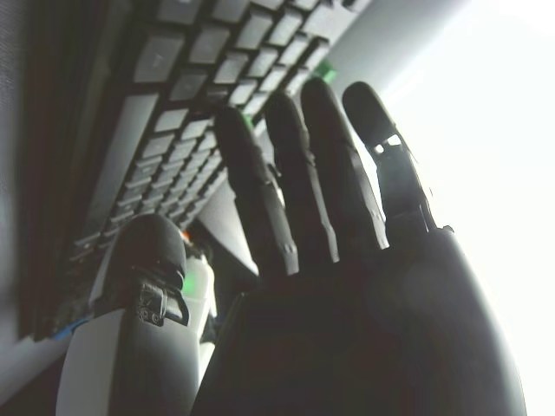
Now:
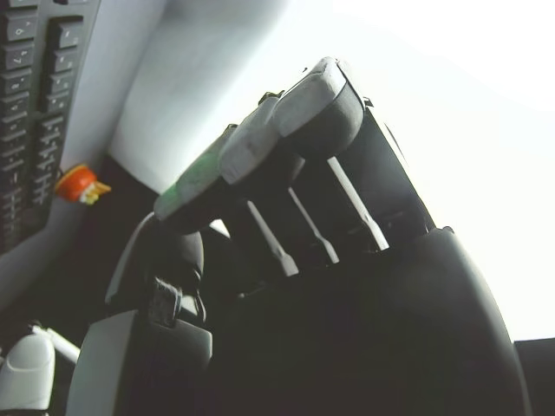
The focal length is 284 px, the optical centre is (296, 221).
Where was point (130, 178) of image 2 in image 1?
[213, 241]
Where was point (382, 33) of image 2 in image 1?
[456, 137]
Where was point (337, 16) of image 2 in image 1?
[416, 123]
